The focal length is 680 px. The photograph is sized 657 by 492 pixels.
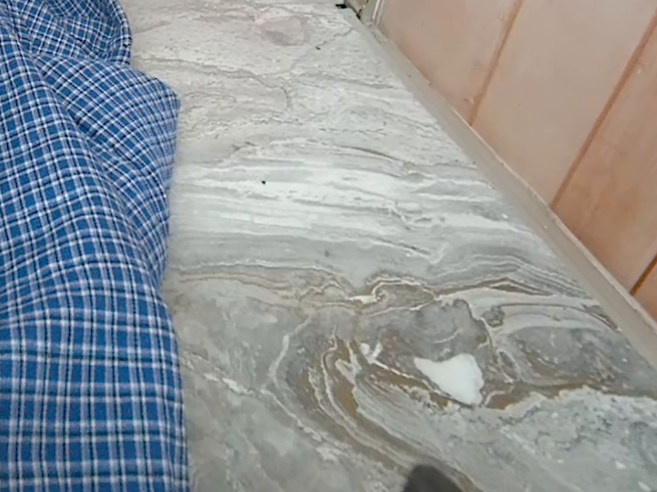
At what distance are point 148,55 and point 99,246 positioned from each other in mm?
203

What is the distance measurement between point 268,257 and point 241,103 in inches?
4.02

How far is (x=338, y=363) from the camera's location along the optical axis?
0.865ft

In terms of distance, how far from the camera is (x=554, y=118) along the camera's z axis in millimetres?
424

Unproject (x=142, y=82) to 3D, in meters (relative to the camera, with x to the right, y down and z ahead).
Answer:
(-0.080, -0.067, 0.293)

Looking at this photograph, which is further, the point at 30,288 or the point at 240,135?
the point at 240,135

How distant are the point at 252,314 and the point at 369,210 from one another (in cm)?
8.1

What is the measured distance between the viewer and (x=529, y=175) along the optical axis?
447 mm

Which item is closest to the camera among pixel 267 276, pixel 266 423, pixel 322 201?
pixel 266 423

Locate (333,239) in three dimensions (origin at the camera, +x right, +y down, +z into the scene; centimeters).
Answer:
(0.0, -0.3, 30.6)

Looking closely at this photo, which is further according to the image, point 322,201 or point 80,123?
point 322,201

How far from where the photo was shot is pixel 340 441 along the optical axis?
244 mm

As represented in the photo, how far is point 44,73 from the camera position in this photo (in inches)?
10.22

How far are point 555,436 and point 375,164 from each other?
127 millimetres

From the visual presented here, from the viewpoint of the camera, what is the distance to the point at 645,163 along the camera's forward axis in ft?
1.261

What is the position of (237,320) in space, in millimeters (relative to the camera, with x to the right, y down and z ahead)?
(-34, 26, 263)

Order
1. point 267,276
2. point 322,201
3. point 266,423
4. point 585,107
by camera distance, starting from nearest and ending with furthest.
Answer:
point 266,423 → point 267,276 → point 322,201 → point 585,107

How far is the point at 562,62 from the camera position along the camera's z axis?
41.2cm

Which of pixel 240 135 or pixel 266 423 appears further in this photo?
pixel 240 135

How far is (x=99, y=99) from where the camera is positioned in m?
0.267

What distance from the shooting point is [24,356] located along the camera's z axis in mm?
169

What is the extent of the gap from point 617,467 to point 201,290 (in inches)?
5.33
